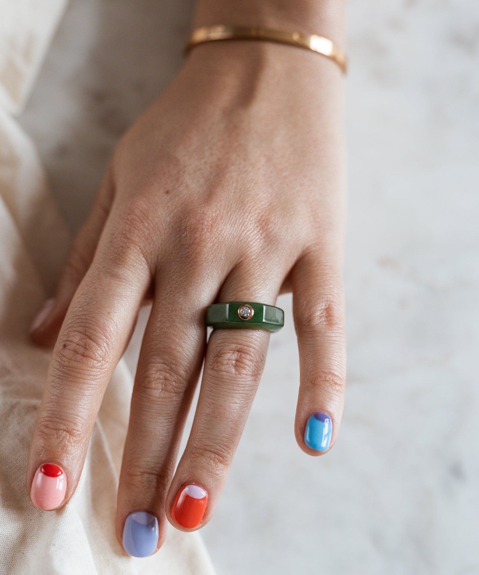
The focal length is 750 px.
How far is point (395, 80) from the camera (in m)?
0.34
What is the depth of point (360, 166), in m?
0.32
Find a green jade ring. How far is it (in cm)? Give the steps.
Pixel: (244, 316)
Endpoints: (206, 314), (284, 318)
Span in pixels = √((284 − 206)² + (318 − 314)²) = 78 px
Actual span ≈ 2.4 cm
Distance = focal length × actual span ÷ span in pixels = 750 × 2.4 ÷ 78 = 23.1 cm
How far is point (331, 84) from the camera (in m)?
0.29
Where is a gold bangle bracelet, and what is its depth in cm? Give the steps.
Pixel: (269, 36)
Endpoints: (193, 31), (344, 53)
Span in pixels = √((344 − 193)² + (53 − 31)²) = 153 px
Actual span ≈ 6.0 cm
Distance = focal length × actual span ÷ span in pixels = 750 × 6.0 ÷ 153 = 29.4 cm
